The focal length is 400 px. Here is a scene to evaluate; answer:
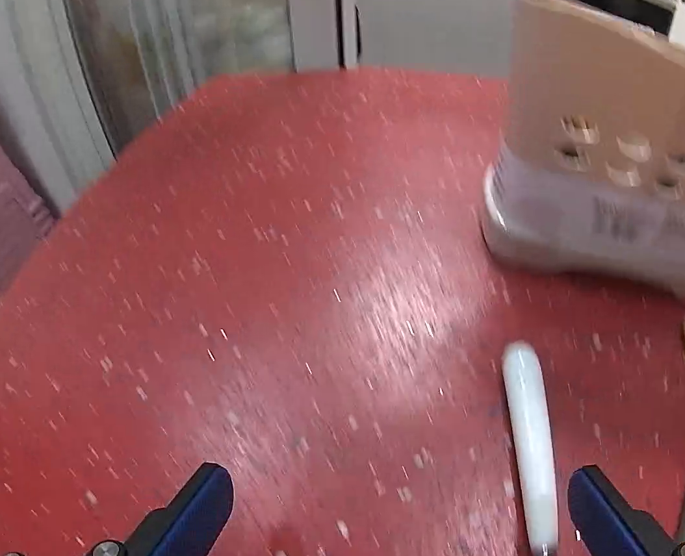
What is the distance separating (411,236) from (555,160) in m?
0.089

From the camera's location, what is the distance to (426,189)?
0.247 m

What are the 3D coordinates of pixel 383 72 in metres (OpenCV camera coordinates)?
(0.041, -0.251, 0.439)

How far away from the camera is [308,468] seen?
135 millimetres

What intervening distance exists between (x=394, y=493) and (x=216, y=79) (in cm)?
55.8

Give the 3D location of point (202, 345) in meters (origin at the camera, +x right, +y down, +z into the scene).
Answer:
(-0.067, 0.030, 0.180)

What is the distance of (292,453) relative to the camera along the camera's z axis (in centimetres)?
14.0

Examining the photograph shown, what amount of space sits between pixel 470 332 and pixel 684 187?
5.08 inches

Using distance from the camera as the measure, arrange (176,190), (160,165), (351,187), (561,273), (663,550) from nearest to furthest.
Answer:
(663,550) → (561,273) → (351,187) → (176,190) → (160,165)

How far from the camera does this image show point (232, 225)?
0.241 metres

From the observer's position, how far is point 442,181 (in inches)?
9.95

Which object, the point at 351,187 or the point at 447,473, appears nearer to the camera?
the point at 447,473

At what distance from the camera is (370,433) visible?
5.58 inches

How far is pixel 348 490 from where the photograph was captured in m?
0.127

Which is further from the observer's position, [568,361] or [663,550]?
[568,361]

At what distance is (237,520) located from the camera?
0.123 metres

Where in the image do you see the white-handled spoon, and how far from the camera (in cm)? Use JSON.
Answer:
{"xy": [532, 458], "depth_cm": 11.7}

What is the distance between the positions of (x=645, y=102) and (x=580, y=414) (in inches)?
5.24
